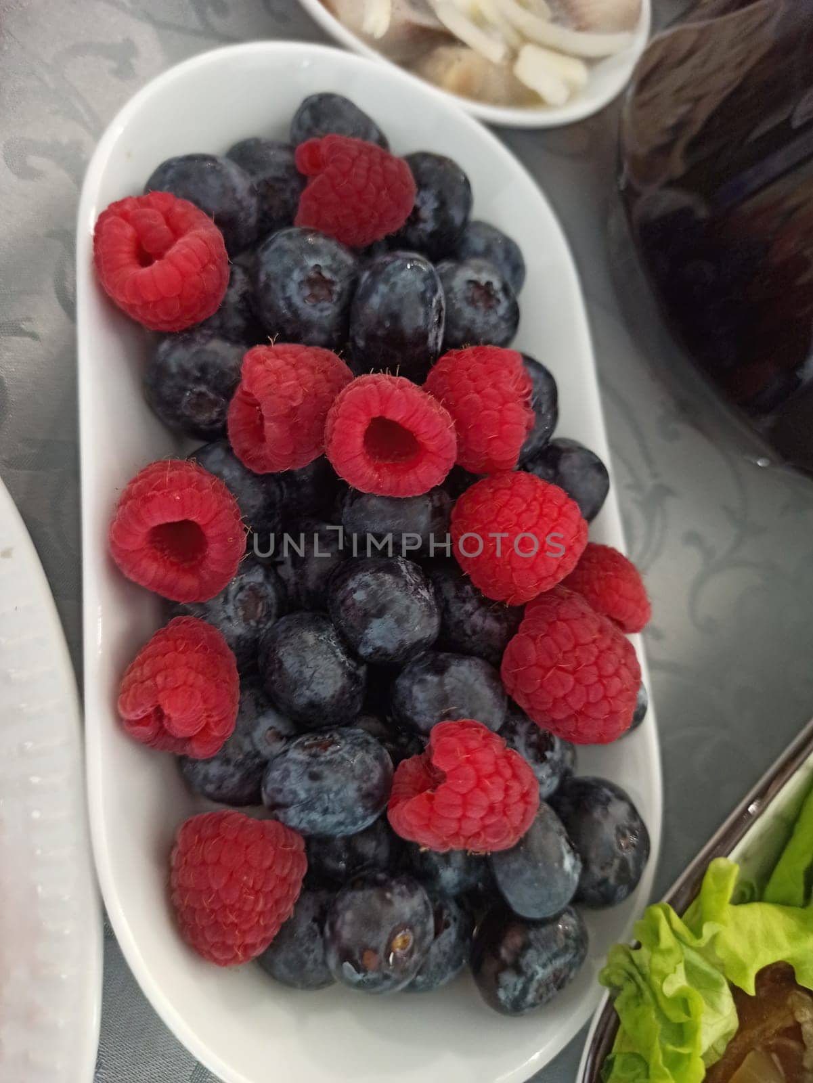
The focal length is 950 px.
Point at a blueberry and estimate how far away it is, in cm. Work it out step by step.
Position in the image: (603, 838)
Edge pixels: (585, 778), (621, 901)
Size in the image = sqrt((621 - 585)**2 + (901 - 778)**2) = 128 px
Actual size ~ 1.9 cm
Distance = focal length * actual size / size in the image = 950 * 1.9 / 128 = 14.1 cm
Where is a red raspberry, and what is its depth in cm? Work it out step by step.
Position in the image: (572, 669)
Edge pixels: (533, 601), (614, 740)
Size in the image = sqrt((614 - 533)**2 + (740 - 601)**2) = 161 px
Actual size ~ 2.3 cm
Distance = focal length * actual size / size in the image = 950 * 2.3 / 161 = 13.6 cm
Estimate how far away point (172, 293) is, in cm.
13.6
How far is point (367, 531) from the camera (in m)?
0.14
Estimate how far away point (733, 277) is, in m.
0.16
